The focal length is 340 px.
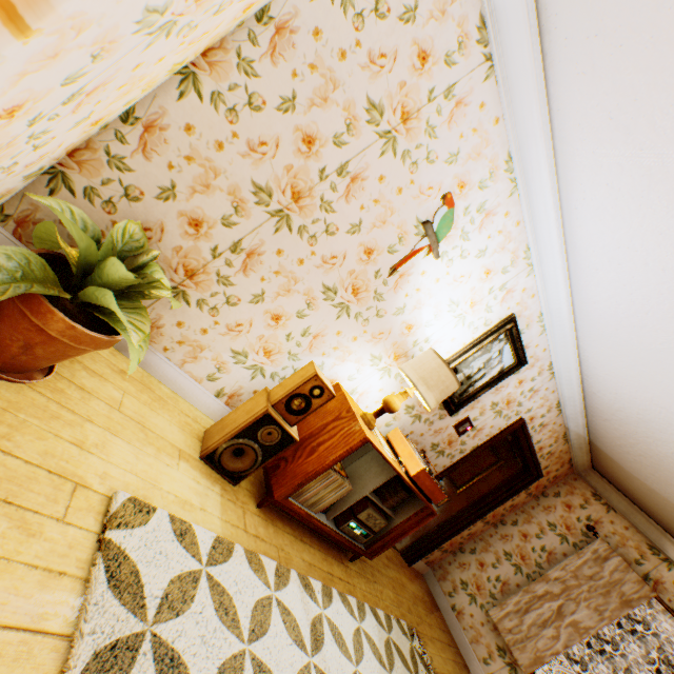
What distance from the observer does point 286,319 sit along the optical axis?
2484 mm

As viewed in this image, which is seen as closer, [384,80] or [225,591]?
[225,591]

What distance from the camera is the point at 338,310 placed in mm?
2584

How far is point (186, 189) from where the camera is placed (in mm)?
1887

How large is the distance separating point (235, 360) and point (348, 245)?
3.86ft

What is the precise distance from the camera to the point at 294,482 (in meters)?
2.39

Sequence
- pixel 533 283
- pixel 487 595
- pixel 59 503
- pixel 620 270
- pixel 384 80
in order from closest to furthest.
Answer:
pixel 59 503, pixel 384 80, pixel 620 270, pixel 533 283, pixel 487 595

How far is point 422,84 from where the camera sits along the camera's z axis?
2002 millimetres

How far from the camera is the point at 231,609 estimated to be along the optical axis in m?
1.66

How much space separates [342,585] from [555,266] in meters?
3.33

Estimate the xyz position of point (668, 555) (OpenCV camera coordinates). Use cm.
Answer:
(426, 281, 433)

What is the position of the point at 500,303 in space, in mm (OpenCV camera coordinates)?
(1503, -305, 3094)

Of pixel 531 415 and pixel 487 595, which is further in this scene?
pixel 487 595

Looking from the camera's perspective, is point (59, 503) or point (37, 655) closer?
point (37, 655)

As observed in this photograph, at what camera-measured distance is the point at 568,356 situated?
3699 mm

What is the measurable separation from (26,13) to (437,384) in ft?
8.26

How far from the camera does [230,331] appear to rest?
2.39 metres

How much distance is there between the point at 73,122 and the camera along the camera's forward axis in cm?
124

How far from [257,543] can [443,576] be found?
4597mm

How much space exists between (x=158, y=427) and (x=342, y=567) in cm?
221

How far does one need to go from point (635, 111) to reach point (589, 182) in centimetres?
53

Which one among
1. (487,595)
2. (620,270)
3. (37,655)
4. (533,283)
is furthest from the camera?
(487,595)

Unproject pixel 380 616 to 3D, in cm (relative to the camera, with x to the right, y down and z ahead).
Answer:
(41, 259, 313)
